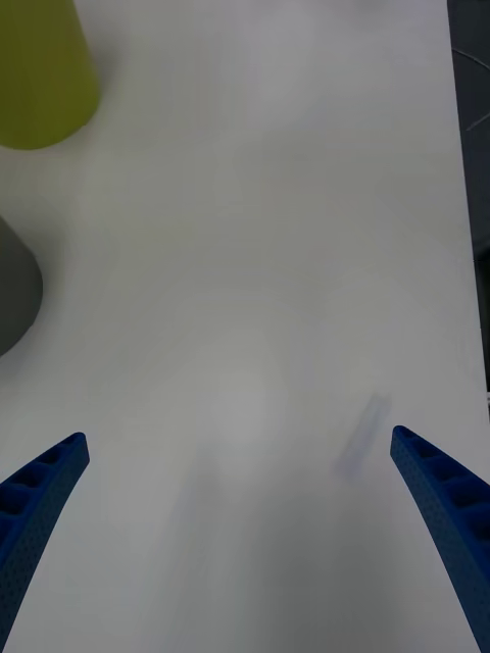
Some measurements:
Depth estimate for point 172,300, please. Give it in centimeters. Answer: 40.2
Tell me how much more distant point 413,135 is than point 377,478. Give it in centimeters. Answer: 11.3
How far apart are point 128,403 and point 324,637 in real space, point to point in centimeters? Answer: 24.7
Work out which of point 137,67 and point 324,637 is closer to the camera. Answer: point 324,637
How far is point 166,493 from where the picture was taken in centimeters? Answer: 34.4
